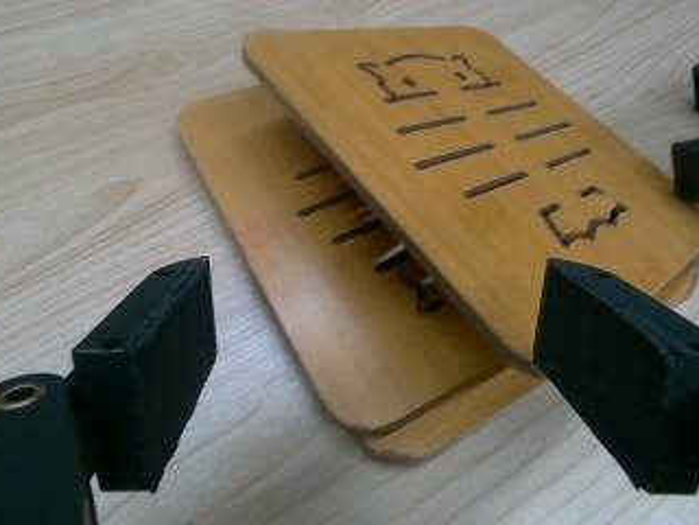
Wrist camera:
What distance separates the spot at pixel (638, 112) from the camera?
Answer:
Somewhere near 22.7 centimetres.
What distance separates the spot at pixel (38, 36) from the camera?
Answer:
Somewhere near 20.4 centimetres.
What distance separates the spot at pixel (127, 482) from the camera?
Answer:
Somewhere near 6.7 centimetres.
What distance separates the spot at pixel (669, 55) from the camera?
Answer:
Somewhere near 25.7 centimetres.
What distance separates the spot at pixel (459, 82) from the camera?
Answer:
Somewhere near 18.9 centimetres.
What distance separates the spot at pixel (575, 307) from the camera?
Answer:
Somewhere near 8.3 centimetres.
